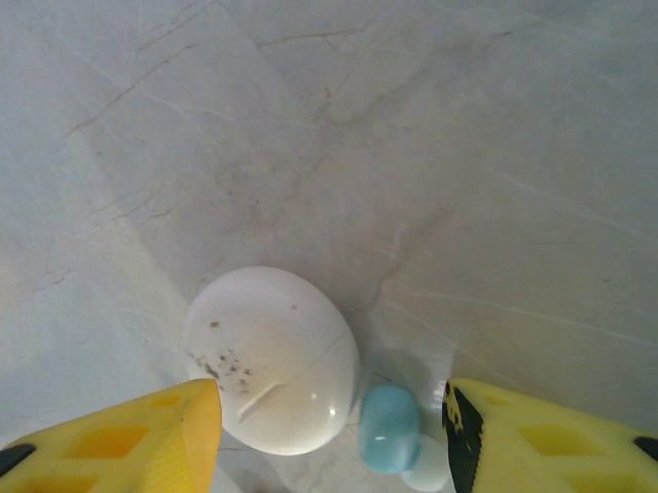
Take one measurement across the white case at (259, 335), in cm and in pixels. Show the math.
Real size ≈ 4.7 cm
Edges: (221, 277), (328, 441)
Apparent size = √((328 − 221)² + (441 − 277)²) = 196 px
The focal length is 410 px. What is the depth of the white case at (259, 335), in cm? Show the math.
Depth = focal length × real size ÷ apparent size = 410 × 4.7 ÷ 196 = 9.8 cm
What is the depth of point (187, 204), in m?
0.118
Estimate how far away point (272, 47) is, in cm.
9.3
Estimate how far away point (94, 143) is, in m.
0.130
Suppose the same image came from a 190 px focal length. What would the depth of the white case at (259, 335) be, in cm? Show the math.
Depth = focal length × real size ÷ apparent size = 190 × 4.7 ÷ 196 = 4.6 cm
